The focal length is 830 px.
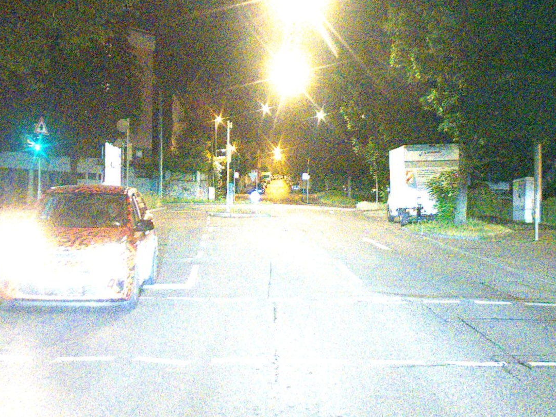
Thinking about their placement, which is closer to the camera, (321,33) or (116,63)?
(321,33)

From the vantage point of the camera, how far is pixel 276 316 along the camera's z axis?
9907 millimetres

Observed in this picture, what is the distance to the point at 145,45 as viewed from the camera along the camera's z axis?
72.5 meters

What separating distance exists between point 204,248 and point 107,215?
7192 mm

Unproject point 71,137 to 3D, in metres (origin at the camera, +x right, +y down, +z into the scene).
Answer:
(-12.45, -4.07, 50.57)

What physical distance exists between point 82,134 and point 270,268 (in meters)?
35.3

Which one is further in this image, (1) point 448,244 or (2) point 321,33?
(2) point 321,33

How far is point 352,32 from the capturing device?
138ft

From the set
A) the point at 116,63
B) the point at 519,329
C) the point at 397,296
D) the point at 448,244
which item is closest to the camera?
the point at 519,329

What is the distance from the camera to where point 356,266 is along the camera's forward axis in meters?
16.3

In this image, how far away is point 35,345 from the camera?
8.05 meters

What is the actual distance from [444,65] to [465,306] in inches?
675

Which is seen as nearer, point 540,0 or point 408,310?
point 408,310

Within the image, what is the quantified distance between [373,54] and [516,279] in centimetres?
3407

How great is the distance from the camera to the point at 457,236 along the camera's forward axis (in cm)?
2508

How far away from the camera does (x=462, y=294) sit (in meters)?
12.1

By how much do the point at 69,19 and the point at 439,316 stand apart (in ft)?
53.4

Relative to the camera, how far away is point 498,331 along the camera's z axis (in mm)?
8992

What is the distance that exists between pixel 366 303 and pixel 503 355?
11.6 ft

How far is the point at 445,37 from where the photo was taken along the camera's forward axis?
25628mm

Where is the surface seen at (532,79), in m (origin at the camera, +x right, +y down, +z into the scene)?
(9.01, -4.35, 29.13)

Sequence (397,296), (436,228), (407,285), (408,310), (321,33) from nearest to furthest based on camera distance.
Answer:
(408,310), (397,296), (407,285), (436,228), (321,33)

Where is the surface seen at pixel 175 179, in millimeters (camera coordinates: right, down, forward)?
(-8688, -2352, 71006)
